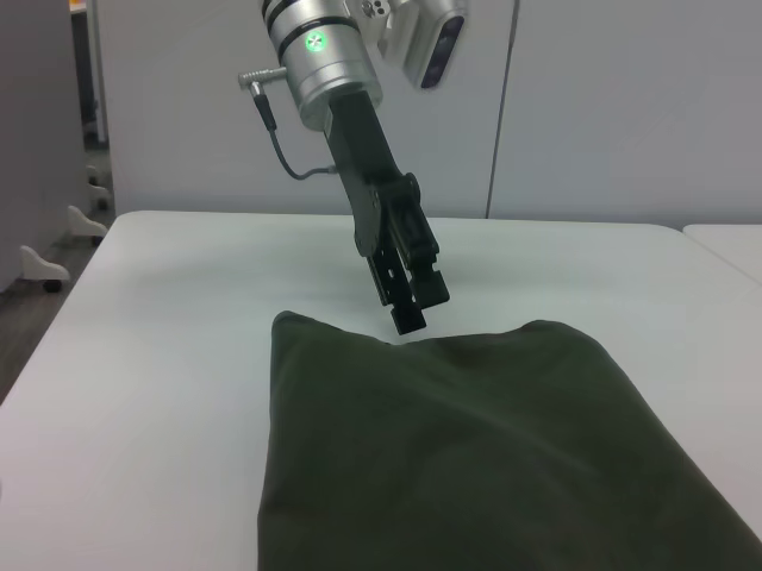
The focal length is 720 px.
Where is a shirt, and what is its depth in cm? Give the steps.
Location: (476, 451)
Edges: (269, 441), (674, 441)
Apparent span = 674 - 269 = 405 px
Physical span ≈ 22.0 cm
Distance from the camera = focal length * physical span / apparent span = 720 * 22.0 / 405 = 39.1 cm
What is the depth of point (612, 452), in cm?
39.0
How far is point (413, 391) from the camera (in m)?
0.42
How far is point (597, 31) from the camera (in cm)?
73.6
